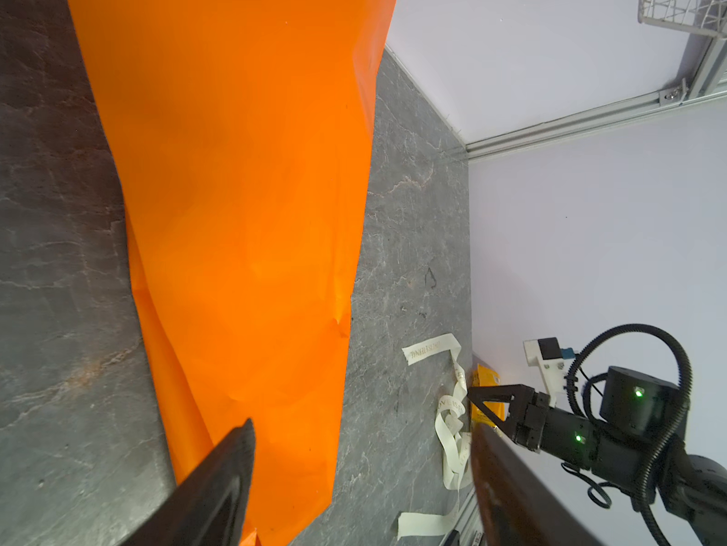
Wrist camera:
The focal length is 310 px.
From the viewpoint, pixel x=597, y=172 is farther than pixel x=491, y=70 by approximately 13.9 cm.
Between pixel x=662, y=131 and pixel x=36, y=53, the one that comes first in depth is pixel x=36, y=53.
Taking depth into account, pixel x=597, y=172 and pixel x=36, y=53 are 84.1 cm apart.
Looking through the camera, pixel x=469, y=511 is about 63.5 cm away.
